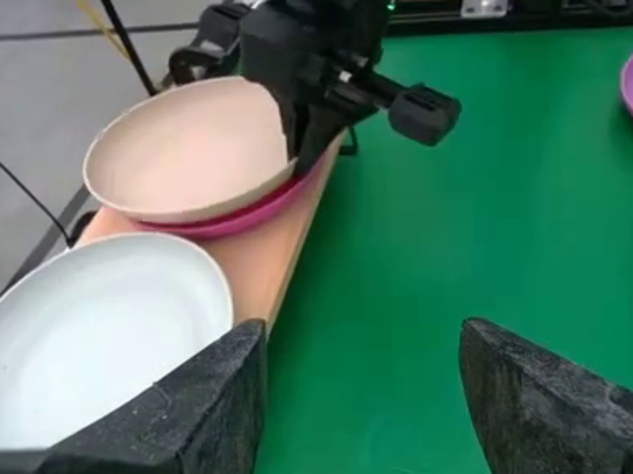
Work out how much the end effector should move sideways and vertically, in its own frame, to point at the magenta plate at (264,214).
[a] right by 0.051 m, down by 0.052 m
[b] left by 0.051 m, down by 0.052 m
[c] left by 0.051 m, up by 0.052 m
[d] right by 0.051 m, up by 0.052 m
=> b
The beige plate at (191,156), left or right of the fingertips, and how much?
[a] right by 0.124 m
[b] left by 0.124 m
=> b
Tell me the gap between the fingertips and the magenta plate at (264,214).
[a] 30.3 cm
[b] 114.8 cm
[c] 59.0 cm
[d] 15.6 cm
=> a
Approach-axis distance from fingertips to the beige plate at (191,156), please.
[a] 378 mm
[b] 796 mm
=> a
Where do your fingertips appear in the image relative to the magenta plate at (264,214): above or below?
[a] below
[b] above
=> a
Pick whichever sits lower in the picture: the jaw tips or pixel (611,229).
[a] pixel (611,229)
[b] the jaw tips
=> b
